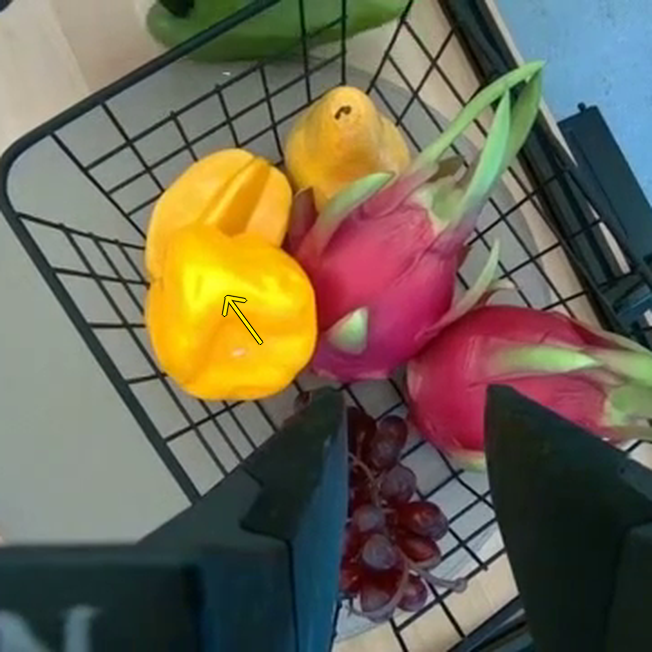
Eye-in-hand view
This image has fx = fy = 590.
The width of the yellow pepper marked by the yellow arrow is 7.6cm.
